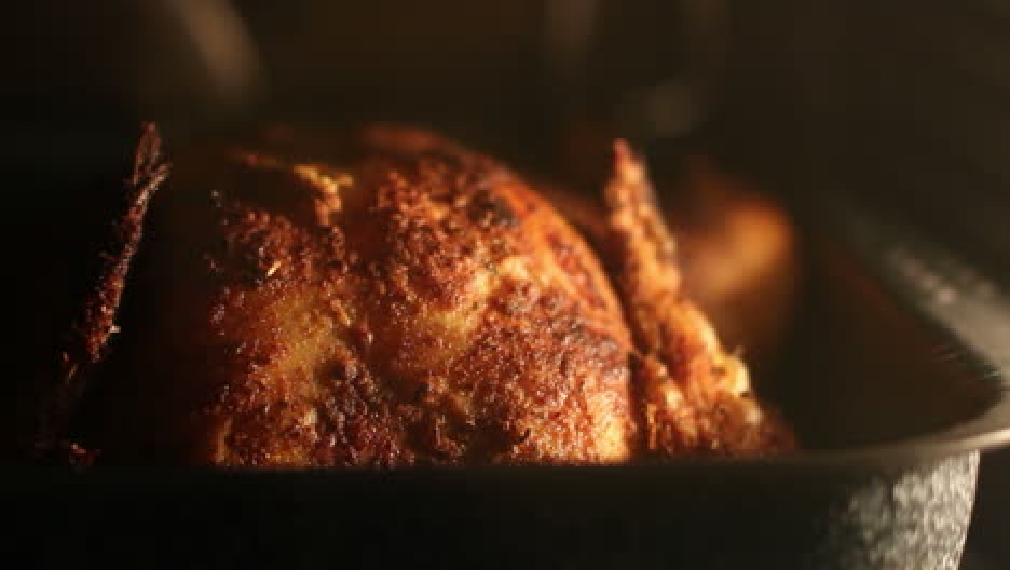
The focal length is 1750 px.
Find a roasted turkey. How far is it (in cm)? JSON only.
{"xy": [406, 320], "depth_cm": 55.5}
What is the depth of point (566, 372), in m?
0.566
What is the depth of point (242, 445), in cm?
52.5
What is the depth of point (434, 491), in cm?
48.6
